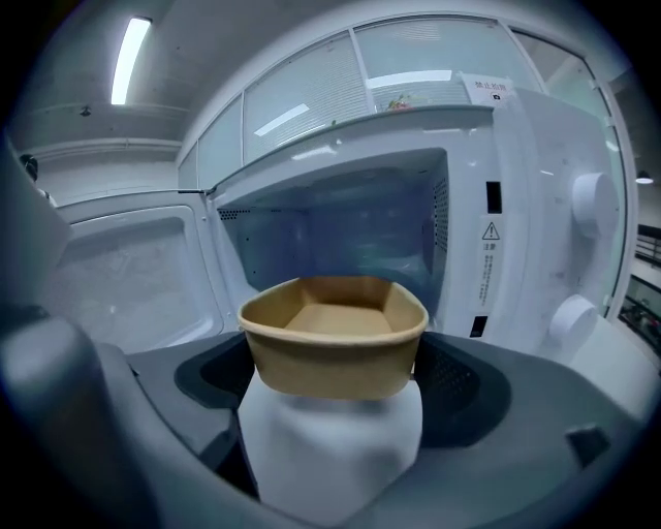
**Question:** Compute the depth of point column 274, row 166 in camera coordinates. [cm]
**Answer:** 15 centimeters.

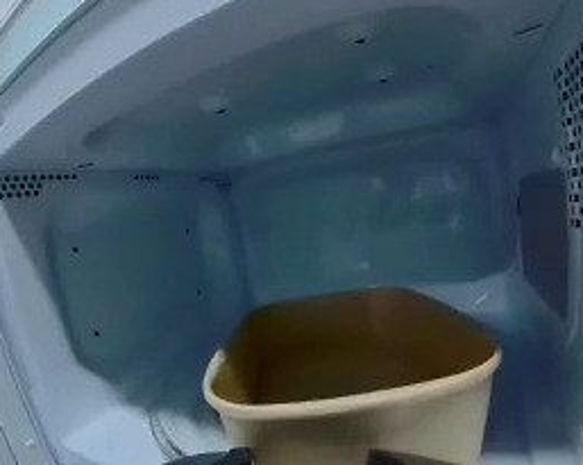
**Question:** Compute the depth of point column 51, row 259 in camera coordinates. [cm]
**Answer:** 23 centimeters.

